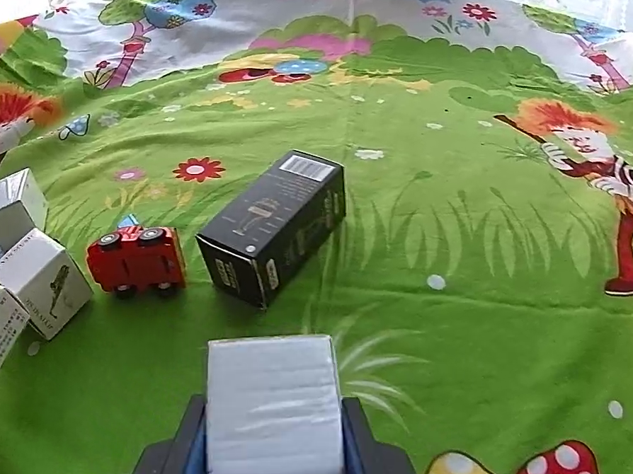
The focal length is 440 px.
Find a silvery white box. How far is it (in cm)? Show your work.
Pixel: (275, 442)
Edge pixels: (206, 419), (340, 414)
Span in pixels = √((340 - 206)² + (419 - 414)²) = 134 px
True span ≈ 3.3 cm
Distance = focal length × true span / span in pixels = 440 × 3.3 / 134 = 10.8 cm
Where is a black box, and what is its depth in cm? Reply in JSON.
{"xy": [275, 225], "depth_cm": 20.8}
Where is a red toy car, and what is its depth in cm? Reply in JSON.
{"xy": [134, 257], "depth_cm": 22.7}
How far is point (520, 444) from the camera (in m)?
0.166
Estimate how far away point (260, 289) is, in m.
0.213
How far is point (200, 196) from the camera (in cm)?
29.3
